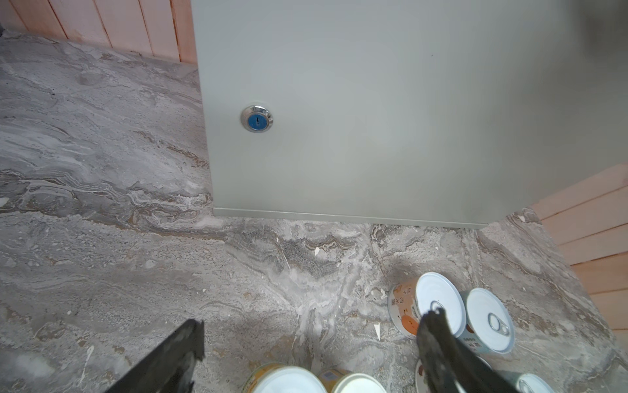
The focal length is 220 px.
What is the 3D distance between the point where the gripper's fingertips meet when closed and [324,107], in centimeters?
15.7

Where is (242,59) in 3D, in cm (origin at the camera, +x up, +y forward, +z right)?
(9.0, 14.9, -4.4)

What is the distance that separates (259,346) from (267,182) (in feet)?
0.59

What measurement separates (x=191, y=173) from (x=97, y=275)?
6.27 inches

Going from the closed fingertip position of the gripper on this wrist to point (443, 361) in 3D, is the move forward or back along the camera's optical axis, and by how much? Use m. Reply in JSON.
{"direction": "back", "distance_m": 0.018}

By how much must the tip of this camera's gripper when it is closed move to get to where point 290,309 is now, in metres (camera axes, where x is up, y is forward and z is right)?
(-0.079, 0.193, -0.021)

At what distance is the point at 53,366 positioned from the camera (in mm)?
204

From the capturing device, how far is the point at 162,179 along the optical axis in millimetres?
318

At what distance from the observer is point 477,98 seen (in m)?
0.19

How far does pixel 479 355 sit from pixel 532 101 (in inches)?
13.32

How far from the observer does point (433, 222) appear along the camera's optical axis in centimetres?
41.6

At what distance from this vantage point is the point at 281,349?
0.26 m

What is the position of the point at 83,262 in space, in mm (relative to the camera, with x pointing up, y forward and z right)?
(-62, 247, -252)

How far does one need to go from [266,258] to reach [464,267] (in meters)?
0.37

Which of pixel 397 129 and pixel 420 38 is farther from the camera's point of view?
pixel 397 129

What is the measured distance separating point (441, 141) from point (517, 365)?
0.37 metres

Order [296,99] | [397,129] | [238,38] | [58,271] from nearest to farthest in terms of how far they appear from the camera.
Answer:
[238,38] → [296,99] → [397,129] → [58,271]

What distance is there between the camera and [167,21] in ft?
1.35

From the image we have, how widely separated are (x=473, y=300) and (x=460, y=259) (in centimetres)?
12.9

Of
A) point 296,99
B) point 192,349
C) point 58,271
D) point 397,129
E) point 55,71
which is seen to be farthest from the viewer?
point 55,71

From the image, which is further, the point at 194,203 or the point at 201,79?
the point at 194,203

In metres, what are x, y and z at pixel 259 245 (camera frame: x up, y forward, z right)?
(-0.057, 0.314, -0.069)

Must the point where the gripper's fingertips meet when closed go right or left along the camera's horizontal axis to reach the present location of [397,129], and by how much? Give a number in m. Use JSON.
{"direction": "right", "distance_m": 0.088}

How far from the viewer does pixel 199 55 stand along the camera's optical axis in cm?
14.4

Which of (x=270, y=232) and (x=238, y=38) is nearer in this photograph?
(x=238, y=38)

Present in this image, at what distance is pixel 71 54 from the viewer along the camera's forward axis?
374 mm

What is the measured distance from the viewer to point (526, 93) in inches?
7.59
